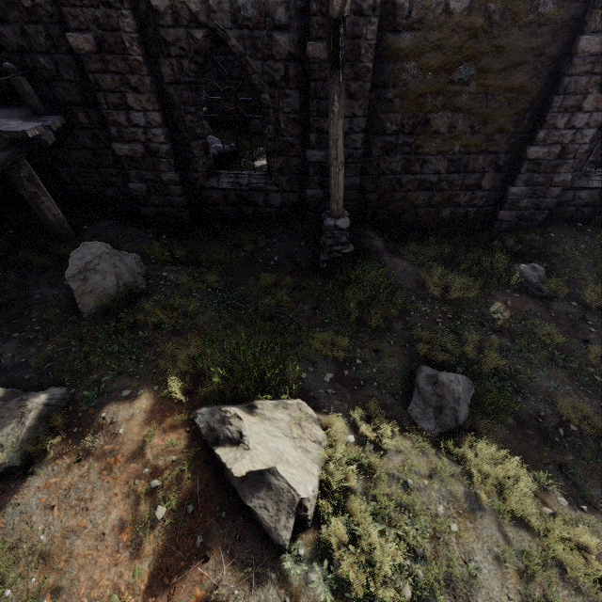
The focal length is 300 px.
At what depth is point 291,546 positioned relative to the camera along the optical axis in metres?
3.16

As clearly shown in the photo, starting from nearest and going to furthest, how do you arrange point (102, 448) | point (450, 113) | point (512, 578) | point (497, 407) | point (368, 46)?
point (512, 578)
point (102, 448)
point (497, 407)
point (368, 46)
point (450, 113)

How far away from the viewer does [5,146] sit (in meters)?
5.72

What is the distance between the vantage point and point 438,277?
6828mm

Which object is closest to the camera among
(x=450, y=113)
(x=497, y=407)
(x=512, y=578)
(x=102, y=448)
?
(x=512, y=578)

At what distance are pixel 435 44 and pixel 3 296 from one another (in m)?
9.75

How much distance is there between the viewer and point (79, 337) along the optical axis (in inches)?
200

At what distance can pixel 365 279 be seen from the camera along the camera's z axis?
6445 millimetres

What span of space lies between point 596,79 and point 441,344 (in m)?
6.44

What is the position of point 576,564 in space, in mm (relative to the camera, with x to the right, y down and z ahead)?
(2994, 2871, 3275)

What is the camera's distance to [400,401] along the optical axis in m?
5.07

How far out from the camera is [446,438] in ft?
14.6

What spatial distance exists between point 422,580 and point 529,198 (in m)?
8.91

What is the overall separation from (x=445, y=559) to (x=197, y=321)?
4772 millimetres

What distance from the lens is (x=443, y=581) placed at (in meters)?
3.10

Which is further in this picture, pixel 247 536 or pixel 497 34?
pixel 497 34

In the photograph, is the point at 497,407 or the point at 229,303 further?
the point at 229,303

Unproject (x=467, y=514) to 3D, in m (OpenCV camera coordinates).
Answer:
(2.00, 2.56, 3.61)

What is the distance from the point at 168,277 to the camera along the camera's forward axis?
6.58 meters

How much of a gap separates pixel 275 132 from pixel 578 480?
8.66 metres

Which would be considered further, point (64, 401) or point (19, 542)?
point (64, 401)

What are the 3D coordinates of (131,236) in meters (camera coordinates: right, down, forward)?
(-4.37, -1.66, 7.75)

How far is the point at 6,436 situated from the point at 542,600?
635cm
